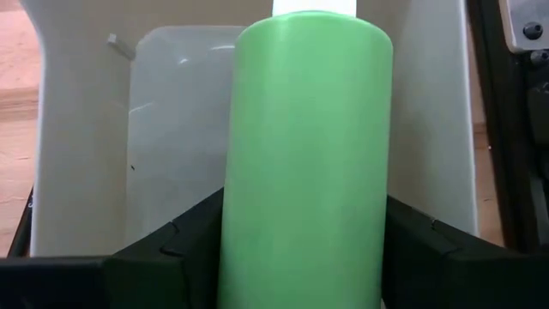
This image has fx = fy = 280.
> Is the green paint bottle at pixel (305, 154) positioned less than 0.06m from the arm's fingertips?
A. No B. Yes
B.
